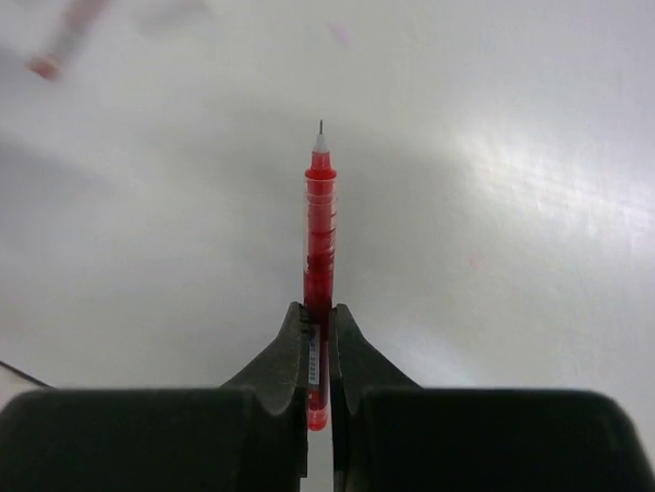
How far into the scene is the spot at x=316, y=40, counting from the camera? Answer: Close to 9 inches.
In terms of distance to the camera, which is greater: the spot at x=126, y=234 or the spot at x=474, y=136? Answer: Farther: the spot at x=126, y=234
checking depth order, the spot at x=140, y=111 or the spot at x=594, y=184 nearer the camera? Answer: The closer one is the spot at x=594, y=184.
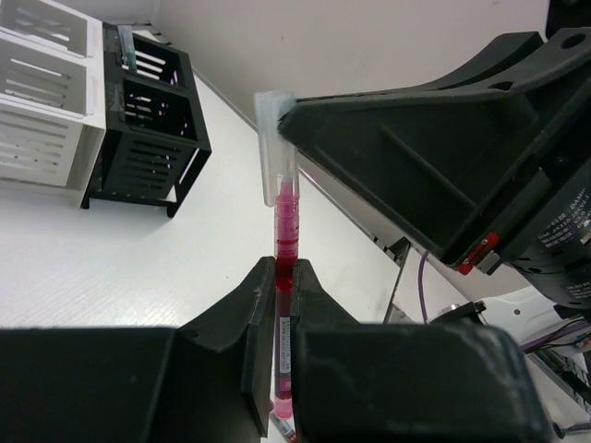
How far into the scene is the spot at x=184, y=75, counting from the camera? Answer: Close to 18 inches.
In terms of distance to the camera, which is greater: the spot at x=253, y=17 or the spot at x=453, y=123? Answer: Farther: the spot at x=253, y=17
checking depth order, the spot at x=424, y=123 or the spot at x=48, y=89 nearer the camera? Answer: The closer one is the spot at x=424, y=123.
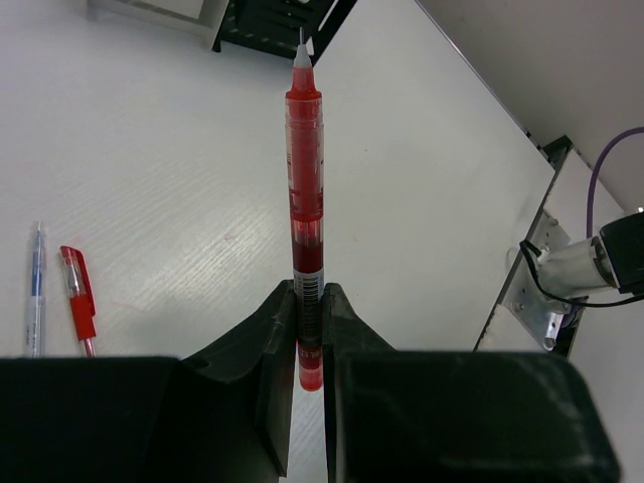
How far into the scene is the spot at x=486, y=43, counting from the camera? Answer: Close to 26 inches.
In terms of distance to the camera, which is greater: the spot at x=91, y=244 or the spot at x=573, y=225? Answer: Farther: the spot at x=573, y=225
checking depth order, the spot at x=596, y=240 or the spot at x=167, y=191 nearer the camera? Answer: The closer one is the spot at x=167, y=191.
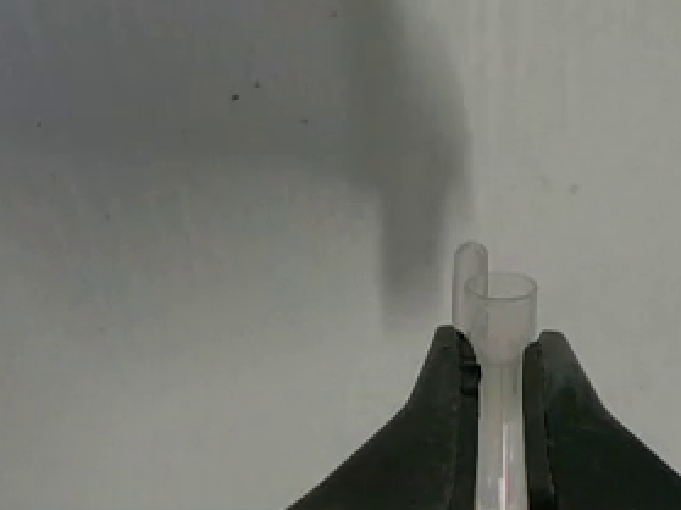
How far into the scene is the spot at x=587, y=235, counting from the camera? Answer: Close to 7 inches.
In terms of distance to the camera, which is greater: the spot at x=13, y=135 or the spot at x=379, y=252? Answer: Farther: the spot at x=379, y=252
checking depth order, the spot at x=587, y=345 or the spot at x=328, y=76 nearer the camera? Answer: The closer one is the spot at x=328, y=76.
